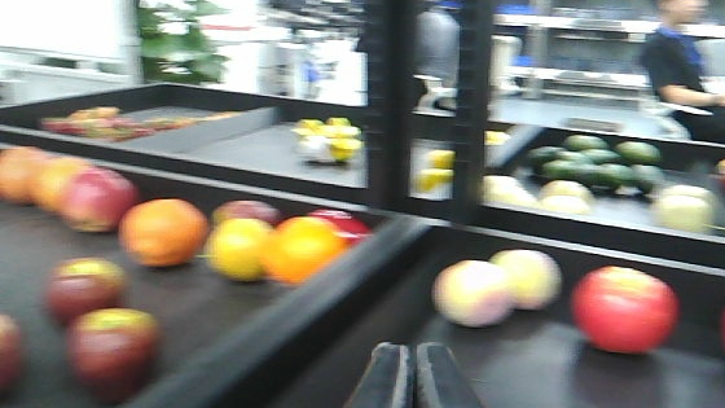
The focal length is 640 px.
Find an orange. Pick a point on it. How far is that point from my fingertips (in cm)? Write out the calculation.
Where the fingertips would meet: pixel (411, 392), depth ≈ 12.0 cm
Orange: pixel (162, 232), depth ≈ 83.7 cm
Forward = object depth − fingertip depth = 83.7 − 12.0 = 71.7 cm
Right of the fingertips ≈ -32.4 cm
Down from the fingertips ≈ -3.0 cm
Total distance = √(forward² + right² + down²) = √(71.7² + (-32.4)² + (-3.0)²) = 78.7 cm
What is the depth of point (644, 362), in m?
0.704
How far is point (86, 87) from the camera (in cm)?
202.1
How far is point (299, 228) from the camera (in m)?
0.802
